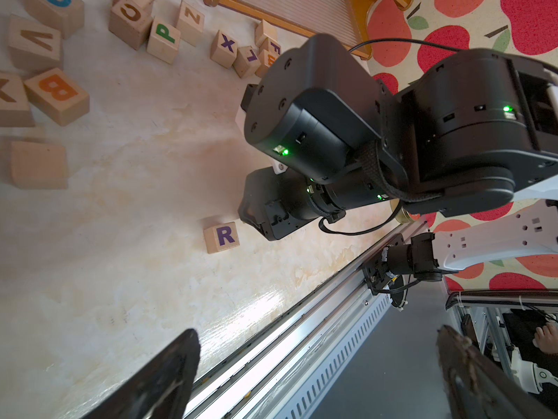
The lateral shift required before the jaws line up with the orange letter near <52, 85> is 229 millimeters left.
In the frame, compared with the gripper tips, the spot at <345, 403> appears lower.
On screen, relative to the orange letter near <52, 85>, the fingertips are lower.
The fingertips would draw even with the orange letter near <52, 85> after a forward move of 164 millimeters.
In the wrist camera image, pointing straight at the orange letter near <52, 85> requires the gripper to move up.
